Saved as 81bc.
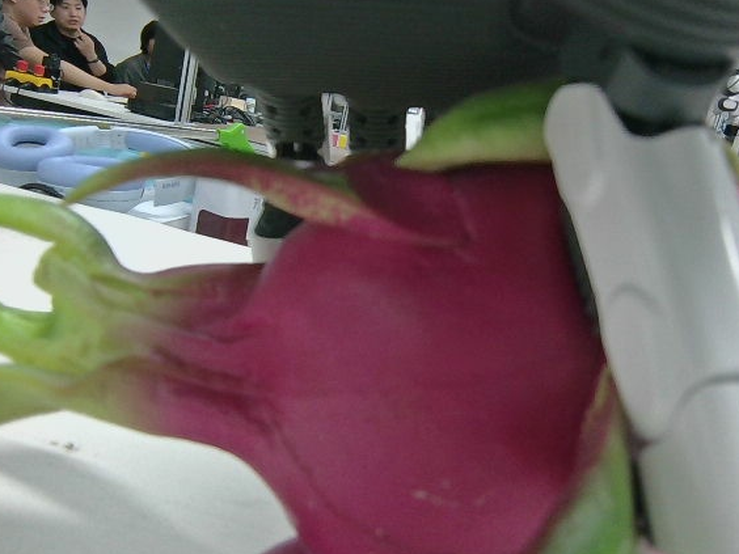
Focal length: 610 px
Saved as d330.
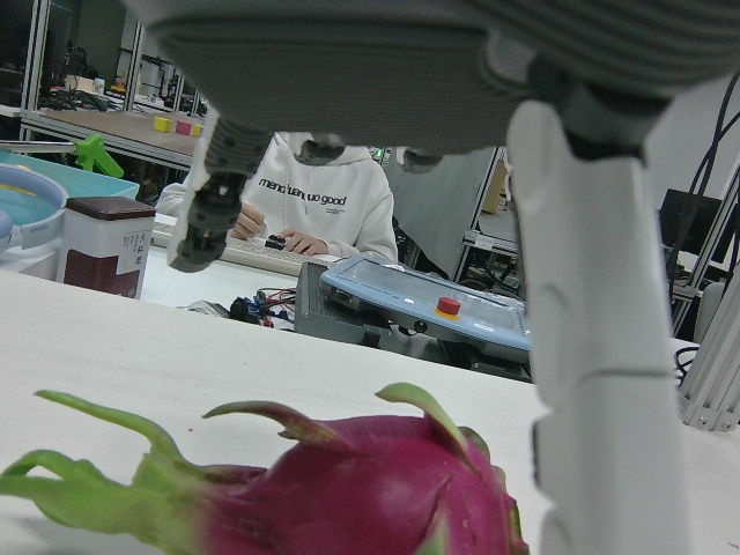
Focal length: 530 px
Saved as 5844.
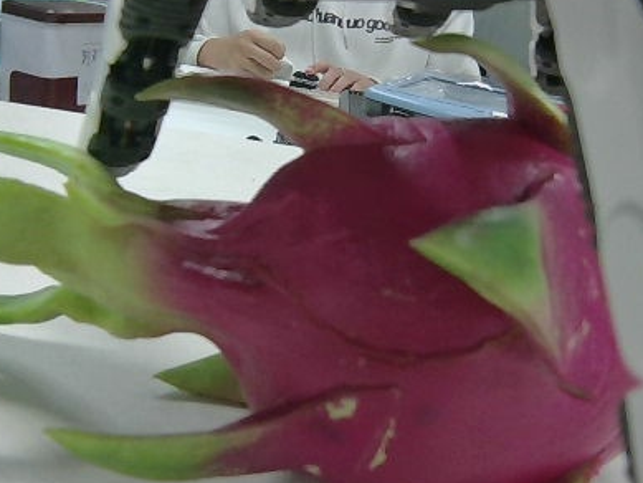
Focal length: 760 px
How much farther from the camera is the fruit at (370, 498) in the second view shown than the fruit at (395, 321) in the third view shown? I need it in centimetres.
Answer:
5.3 cm
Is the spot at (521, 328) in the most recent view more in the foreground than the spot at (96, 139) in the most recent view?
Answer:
Yes
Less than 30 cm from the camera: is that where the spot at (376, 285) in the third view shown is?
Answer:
Yes
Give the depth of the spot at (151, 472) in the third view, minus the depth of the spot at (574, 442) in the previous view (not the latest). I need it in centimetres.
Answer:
7.7 cm
